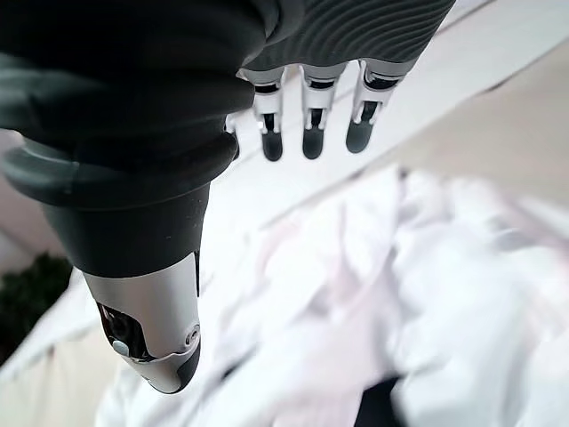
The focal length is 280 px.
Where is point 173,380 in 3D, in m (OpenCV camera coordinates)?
(-0.034, 0.053, 0.098)

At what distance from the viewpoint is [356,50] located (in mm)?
91

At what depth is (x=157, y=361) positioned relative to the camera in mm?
90

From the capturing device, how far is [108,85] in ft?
0.145

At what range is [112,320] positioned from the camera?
3.16 inches

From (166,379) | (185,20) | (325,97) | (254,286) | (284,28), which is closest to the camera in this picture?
(185,20)

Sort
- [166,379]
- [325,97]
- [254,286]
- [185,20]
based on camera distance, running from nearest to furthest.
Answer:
[185,20] → [166,379] → [325,97] → [254,286]

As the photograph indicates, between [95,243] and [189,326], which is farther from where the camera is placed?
[189,326]

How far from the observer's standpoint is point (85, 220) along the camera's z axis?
59 millimetres

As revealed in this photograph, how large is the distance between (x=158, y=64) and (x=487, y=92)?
1.557ft

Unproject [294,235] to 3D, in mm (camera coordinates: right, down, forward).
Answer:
(32, 11, 382)

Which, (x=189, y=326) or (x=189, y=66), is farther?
(x=189, y=326)

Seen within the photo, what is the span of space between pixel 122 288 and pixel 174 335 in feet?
0.080

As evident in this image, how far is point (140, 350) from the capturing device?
86 mm

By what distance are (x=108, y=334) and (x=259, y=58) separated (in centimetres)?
10.0

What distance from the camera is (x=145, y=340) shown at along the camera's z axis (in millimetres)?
84

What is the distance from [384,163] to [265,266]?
21.6 cm

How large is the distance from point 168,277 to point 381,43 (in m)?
0.095

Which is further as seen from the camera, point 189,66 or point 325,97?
point 325,97

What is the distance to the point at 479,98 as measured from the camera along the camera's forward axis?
37.6 cm

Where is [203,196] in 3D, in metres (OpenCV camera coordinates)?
(-0.017, -0.008, 0.070)

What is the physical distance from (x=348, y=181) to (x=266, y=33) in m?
0.351

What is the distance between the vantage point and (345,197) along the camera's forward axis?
0.374m
